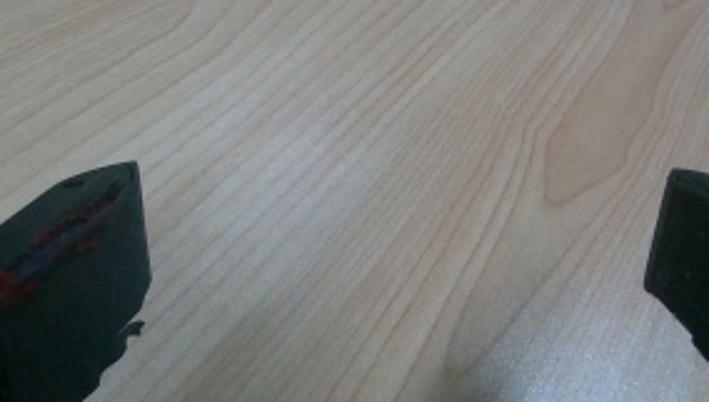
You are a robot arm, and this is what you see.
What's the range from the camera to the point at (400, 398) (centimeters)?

11.7 centimeters

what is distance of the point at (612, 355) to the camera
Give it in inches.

5.1 inches

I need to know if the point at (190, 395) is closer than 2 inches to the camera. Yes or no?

no

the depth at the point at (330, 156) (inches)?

6.0 inches

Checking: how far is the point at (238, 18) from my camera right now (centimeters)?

18.0 centimeters

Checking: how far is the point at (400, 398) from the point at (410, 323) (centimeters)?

1.7 centimeters

